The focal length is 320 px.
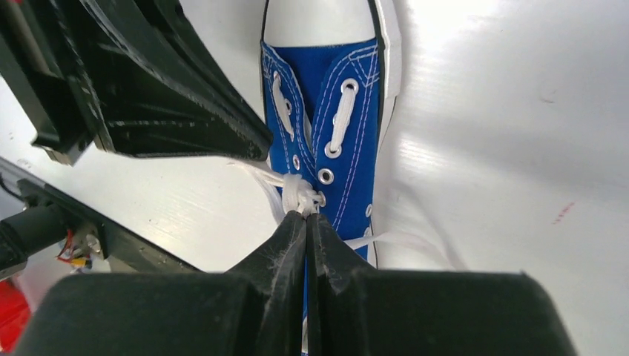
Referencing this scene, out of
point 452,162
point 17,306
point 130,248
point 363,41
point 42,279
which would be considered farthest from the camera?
point 17,306

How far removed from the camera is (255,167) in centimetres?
18.6

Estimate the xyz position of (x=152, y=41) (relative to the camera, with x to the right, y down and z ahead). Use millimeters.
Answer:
(-64, -55, 128)

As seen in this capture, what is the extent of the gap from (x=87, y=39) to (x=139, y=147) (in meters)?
0.058

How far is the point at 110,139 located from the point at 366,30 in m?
0.137

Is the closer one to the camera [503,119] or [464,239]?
[503,119]

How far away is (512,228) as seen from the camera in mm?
199

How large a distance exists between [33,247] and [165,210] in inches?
9.44

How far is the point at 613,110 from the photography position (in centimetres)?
15.6

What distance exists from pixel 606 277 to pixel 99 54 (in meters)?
0.284

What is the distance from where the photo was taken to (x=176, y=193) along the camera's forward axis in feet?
1.132

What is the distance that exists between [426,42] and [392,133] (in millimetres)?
57

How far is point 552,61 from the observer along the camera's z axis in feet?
0.524

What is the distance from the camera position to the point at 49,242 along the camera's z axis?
46.3 centimetres

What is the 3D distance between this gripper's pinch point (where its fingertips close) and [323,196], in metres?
0.035

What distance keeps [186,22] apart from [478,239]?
0.214m

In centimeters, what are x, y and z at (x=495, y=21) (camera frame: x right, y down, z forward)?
(9.5, -8.0, 16.4)

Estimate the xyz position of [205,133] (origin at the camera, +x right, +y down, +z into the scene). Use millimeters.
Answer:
(-56, -22, 167)

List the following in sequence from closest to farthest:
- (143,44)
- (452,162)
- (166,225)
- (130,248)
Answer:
(143,44) → (452,162) → (166,225) → (130,248)

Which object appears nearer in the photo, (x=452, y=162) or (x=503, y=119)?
(x=503, y=119)

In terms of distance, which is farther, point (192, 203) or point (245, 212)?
point (192, 203)

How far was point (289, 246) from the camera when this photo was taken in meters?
0.101

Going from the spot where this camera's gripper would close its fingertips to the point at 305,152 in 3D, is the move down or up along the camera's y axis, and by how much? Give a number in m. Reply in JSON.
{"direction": "up", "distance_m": 0.032}

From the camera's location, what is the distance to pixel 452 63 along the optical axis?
18.0 centimetres

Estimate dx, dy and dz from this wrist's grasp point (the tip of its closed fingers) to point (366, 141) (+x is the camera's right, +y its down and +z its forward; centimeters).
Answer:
(3.3, -3.8, 3.0)

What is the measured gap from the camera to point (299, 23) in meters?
0.171

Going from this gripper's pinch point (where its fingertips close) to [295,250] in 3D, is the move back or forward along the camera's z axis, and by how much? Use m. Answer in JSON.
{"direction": "back", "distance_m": 0.051}
